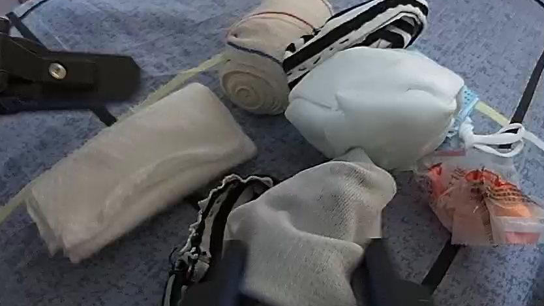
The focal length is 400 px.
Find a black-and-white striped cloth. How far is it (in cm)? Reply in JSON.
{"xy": [391, 20], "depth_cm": 16.3}
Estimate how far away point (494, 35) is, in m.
0.29
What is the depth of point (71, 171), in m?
0.15
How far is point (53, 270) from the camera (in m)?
0.14
